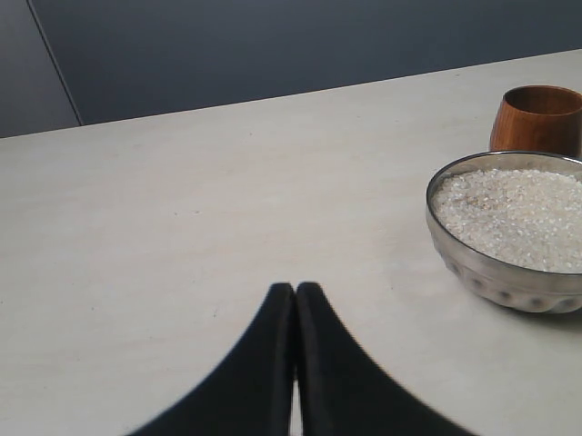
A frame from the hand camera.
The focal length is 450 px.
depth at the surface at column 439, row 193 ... 0.338 metres.
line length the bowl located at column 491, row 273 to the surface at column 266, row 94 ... 0.697 metres.
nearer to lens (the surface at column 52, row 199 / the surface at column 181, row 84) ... The surface at column 52, row 199.
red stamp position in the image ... No red stamp visible.
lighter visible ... Nope.
